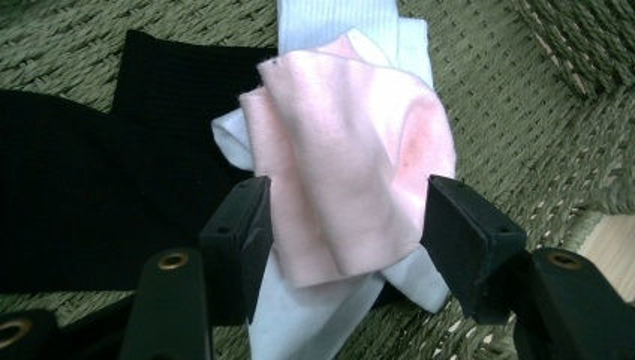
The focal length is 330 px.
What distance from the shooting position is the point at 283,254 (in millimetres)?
128

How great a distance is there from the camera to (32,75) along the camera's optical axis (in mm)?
146

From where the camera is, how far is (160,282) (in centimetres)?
6.1

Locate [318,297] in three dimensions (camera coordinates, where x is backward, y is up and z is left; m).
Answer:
(-0.138, -0.050, 0.000)

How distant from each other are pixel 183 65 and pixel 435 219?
0.136 m

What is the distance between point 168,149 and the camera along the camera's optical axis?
134mm

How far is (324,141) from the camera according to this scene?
0.116 meters

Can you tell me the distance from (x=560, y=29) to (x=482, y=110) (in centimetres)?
9.0

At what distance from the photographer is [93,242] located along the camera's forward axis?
134 mm

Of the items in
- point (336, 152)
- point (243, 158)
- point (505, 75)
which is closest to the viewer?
point (336, 152)

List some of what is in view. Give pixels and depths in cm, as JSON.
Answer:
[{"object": "black cloth", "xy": [83, 195], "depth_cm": 13.2}, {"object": "pink sock", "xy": [352, 150], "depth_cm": 11.8}, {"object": "white sock", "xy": [330, 23], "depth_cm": 17.8}]

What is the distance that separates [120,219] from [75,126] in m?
0.041

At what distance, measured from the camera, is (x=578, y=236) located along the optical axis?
144 mm

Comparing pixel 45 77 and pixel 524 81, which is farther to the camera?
pixel 524 81

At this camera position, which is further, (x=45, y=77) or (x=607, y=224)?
(x=607, y=224)

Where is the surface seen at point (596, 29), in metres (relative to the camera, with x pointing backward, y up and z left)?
(-0.223, 0.104, -0.193)

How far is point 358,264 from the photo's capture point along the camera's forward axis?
12.4 cm

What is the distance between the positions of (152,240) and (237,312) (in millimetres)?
86
